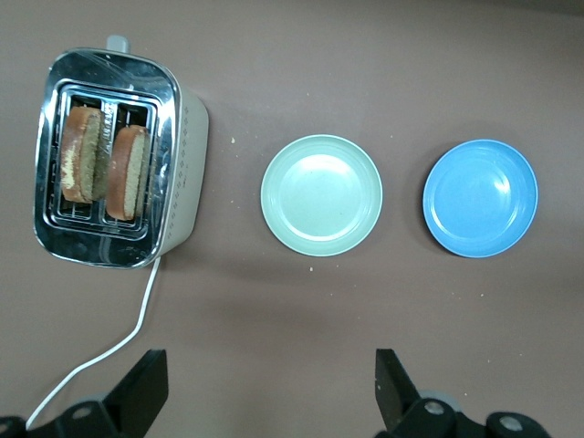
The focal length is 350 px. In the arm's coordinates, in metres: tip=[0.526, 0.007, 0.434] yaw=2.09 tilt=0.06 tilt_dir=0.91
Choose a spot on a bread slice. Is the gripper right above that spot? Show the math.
Bread slice: pixel (82, 131)
Spot straight below the gripper: (282, 222)
Gap right in the image ~ -0.198 m
Gap up in the image ~ 0.131 m
Image right, in the arm's axes = (cos(yaw), sin(yaw)) = (cos(2.09), sin(2.09)) = (-0.496, 0.868)
Image up, in the arm's axes = (-sin(yaw), cos(yaw)) = (-0.868, -0.496)
Move = gap right * image right + gap up * image up = -0.198 * (-0.496, 0.868) + 0.131 * (-0.868, -0.496) = (-0.015, -0.237) m
New position = tip + move = (0.526, 0.007) + (-0.015, -0.237) = (0.511, -0.230) m
Length of the move = sqrt((-0.015)**2 + (-0.237)**2) = 0.237 m
Lined up (within 0.02 m)? 0.237 >= 0.02, so no
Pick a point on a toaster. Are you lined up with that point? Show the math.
Toaster: pixel (134, 90)
Spot straight below the gripper: (282, 222)
Gap right in the image ~ -0.159 m
Gap up in the image ~ 0.179 m
Image right, in the arm's axes = (cos(yaw), sin(yaw)) = (cos(2.09), sin(2.09)) = (-0.496, 0.868)
Image up, in the arm's axes = (-sin(yaw), cos(yaw)) = (-0.868, -0.496)
Move = gap right * image right + gap up * image up = -0.159 * (-0.496, 0.868) + 0.179 * (-0.868, -0.496) = (-0.077, -0.227) m
New position = tip + move = (0.526, 0.007) + (-0.077, -0.227) = (0.449, -0.220) m
Length of the move = sqrt((-0.077)**2 + (-0.227)**2) = 0.240 m
Lined up (within 0.02 m)? 0.240 >= 0.02, so no
